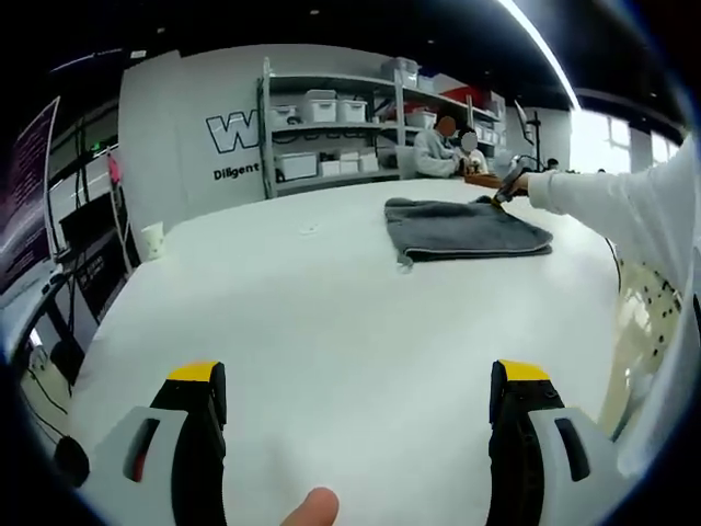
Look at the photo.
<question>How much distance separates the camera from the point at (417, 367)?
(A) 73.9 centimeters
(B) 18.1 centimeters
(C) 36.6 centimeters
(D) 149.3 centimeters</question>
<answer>(B)</answer>
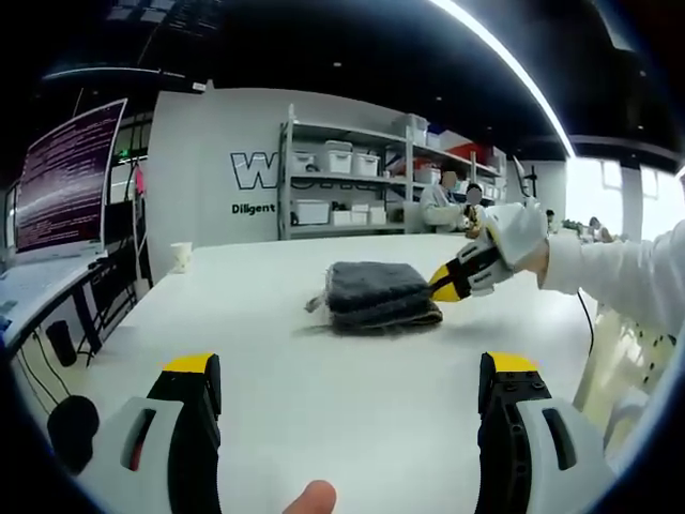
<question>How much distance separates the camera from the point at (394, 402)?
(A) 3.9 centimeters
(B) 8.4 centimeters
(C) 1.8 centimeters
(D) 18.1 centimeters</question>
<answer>(D)</answer>
